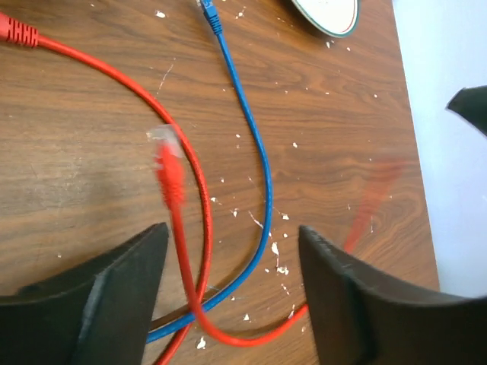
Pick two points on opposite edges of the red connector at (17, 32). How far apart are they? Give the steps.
Real span ≈ 1.2 cm
Opposite edges: (15, 43), (20, 22)
Apparent span = √((20 − 15)² + (43 − 22)²) = 22 px
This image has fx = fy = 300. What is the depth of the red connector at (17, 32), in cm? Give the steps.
Depth = focal length × real span ÷ apparent span = 300 × 1.2 ÷ 22 = 16.4 cm
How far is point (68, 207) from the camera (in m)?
0.183
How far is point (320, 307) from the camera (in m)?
0.109
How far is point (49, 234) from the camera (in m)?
0.175
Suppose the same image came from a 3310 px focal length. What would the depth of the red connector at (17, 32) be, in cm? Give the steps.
Depth = focal length × real span ÷ apparent span = 3310 × 1.2 ÷ 22 = 180.5 cm
